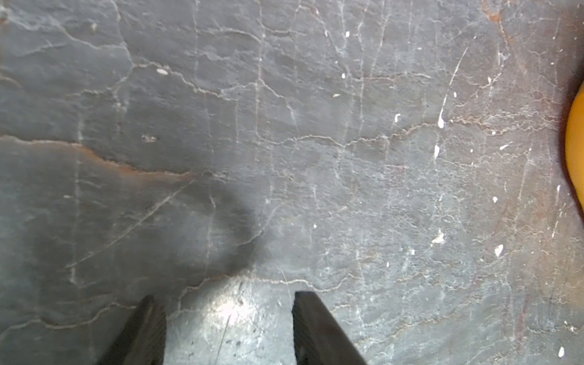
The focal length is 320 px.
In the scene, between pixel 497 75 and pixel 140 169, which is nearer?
pixel 140 169

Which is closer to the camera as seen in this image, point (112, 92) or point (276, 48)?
point (112, 92)

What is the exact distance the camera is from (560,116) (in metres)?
0.219

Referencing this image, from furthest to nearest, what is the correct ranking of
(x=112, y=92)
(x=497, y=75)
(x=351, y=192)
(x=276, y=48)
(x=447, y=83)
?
(x=497, y=75) → (x=447, y=83) → (x=351, y=192) → (x=276, y=48) → (x=112, y=92)

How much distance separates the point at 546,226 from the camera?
0.744ft

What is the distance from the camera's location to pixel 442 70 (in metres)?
0.153

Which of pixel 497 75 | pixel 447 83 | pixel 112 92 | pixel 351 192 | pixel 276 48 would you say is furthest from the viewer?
pixel 497 75

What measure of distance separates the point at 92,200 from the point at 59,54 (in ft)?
0.123

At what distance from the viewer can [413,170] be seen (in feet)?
0.500

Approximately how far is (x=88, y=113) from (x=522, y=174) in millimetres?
219

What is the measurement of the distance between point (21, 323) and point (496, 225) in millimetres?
213

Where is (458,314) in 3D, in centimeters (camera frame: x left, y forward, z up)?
(-7.9, 18.8, -6.0)

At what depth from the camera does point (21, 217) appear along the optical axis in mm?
70

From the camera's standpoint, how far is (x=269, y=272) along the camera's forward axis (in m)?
0.118

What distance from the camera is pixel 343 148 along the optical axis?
0.128 m

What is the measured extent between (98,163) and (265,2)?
0.071m

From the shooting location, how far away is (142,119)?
0.083 metres

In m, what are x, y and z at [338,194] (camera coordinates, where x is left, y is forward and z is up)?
(-0.016, 0.130, -0.003)

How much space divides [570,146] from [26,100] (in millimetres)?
265

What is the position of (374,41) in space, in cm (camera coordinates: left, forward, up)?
(-3.1, 12.8, 5.3)

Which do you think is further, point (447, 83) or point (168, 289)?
point (447, 83)

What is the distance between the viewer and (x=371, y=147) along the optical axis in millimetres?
136

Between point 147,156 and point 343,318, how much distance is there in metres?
0.101
